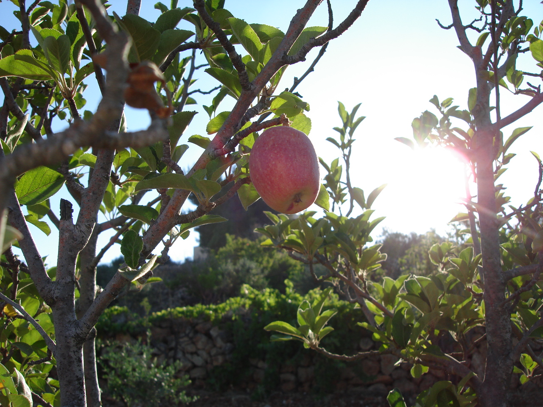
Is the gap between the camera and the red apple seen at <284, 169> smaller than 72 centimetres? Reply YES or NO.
YES
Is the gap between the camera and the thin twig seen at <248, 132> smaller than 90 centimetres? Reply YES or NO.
YES
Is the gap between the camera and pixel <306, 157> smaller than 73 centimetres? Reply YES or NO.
YES
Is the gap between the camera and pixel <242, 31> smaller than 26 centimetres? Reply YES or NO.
NO
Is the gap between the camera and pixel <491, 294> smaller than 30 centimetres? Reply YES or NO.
NO
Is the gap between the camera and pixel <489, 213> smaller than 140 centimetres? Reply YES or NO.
YES
